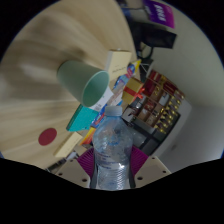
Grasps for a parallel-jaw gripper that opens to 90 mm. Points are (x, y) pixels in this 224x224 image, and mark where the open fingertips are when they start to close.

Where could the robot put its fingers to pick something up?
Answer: [[76, 101], [98, 66]]

